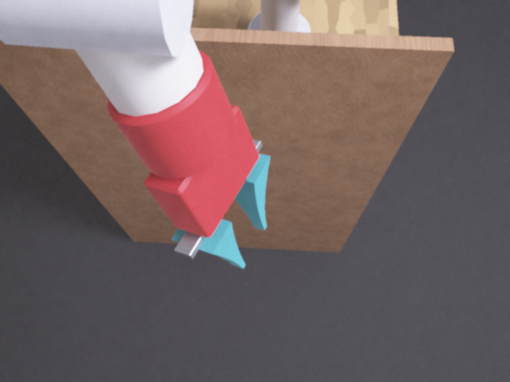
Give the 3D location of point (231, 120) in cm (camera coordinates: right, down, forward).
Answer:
(-1.5, -4.5, 30.3)

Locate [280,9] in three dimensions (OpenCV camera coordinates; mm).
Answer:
(37, -262, 682)

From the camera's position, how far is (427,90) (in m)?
0.65

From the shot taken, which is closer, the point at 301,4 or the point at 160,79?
the point at 160,79

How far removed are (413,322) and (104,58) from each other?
1.28 meters

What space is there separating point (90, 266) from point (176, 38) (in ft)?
4.20

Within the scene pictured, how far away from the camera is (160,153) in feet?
0.93

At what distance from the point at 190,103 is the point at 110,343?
1206mm

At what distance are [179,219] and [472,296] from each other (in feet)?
4.11

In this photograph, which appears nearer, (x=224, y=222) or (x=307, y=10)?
(x=224, y=222)

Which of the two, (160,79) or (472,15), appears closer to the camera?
(160,79)

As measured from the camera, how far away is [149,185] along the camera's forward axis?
0.31m

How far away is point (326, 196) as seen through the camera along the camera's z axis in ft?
3.33

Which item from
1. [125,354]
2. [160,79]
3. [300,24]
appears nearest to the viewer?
[160,79]

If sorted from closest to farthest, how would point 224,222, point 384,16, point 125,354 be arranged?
point 224,222 → point 384,16 → point 125,354

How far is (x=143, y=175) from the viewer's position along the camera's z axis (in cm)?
97.2

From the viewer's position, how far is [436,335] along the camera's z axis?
1.31 m

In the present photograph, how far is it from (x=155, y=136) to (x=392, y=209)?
1.28 meters

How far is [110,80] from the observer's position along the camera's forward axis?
250 millimetres

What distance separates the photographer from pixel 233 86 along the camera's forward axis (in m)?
0.67

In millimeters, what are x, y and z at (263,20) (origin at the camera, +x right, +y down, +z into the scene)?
(13, -260, 723)

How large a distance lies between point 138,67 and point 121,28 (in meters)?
0.03

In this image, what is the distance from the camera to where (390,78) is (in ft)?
2.07
